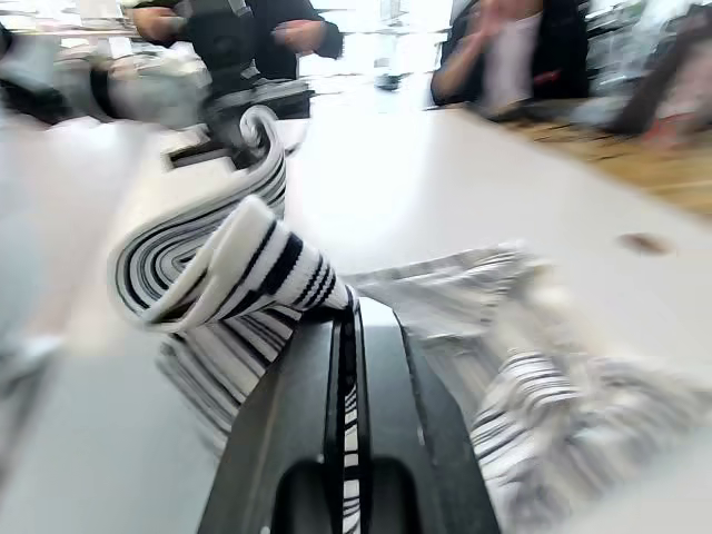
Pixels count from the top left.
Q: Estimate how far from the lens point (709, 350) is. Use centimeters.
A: 27.1 centimeters
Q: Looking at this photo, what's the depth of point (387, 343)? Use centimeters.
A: 7.1 centimeters
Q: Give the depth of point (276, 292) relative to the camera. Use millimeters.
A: 76 millimeters
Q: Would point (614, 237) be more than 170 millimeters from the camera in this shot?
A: yes
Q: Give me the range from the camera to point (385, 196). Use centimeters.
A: 49.8 centimeters
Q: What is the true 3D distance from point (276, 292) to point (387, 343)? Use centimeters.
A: 2.7 centimeters
